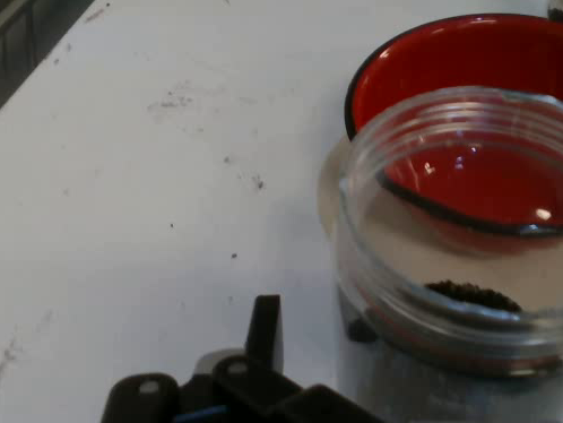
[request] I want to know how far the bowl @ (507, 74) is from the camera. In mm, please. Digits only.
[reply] 382
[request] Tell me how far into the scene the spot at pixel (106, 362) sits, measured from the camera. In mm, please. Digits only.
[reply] 325
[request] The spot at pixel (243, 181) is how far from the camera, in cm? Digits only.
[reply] 39.3
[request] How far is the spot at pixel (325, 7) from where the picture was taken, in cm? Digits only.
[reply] 50.1
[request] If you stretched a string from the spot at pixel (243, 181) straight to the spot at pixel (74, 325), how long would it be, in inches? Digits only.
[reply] 4.7
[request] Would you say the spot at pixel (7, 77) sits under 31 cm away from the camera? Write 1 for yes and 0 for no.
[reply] 0
